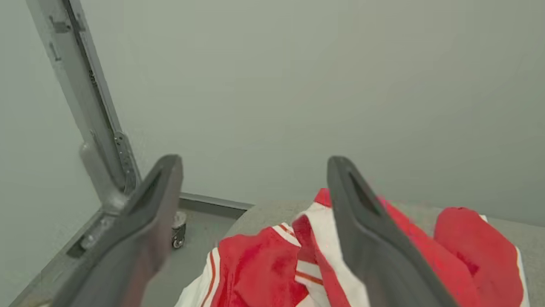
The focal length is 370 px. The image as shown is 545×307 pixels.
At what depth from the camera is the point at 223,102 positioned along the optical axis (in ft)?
2.262

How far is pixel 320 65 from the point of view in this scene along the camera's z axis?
0.593 metres

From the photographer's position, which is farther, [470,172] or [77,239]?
[77,239]

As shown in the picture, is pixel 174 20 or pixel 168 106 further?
pixel 168 106

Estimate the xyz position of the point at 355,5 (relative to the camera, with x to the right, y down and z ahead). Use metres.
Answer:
(0.119, -0.213, 0.526)

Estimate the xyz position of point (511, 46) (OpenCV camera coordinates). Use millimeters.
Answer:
(320, -143, 500)

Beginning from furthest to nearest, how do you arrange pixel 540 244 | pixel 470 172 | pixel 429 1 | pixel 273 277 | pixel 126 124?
pixel 126 124, pixel 470 172, pixel 429 1, pixel 540 244, pixel 273 277

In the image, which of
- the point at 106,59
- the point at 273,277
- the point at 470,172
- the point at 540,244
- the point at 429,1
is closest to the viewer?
the point at 273,277

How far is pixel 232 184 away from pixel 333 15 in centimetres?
42.3

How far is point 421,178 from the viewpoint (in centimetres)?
65.5

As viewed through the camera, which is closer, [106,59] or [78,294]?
[78,294]

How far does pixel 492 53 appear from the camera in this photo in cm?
51.1

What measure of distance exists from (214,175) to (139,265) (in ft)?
2.439

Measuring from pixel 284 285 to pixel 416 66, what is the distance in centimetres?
41.4

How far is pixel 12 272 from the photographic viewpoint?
2.021 ft

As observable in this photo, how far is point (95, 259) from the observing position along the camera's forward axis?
0.069 m

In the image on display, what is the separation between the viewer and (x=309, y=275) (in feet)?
0.843

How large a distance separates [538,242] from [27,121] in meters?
0.744

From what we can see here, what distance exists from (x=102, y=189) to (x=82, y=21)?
36.0cm

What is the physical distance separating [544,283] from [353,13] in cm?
39.9

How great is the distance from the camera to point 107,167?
796mm

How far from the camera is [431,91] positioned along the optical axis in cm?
56.4

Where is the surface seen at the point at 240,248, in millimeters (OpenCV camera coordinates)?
(-30, 89, 339)
